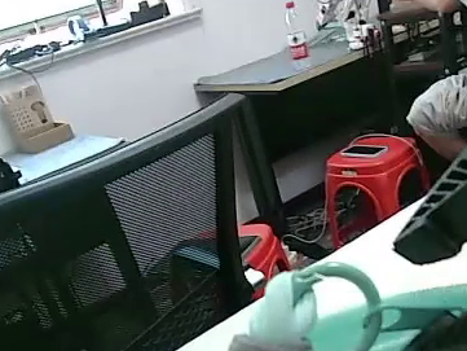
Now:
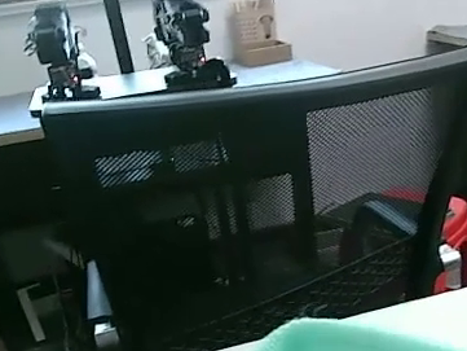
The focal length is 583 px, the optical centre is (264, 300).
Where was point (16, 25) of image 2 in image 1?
out of view
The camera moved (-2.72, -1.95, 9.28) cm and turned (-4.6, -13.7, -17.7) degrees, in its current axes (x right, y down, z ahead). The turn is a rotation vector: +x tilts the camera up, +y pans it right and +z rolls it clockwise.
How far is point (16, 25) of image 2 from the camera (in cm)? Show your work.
In image 1: out of view, so can't triangulate
Depth ≈ 190.7 cm
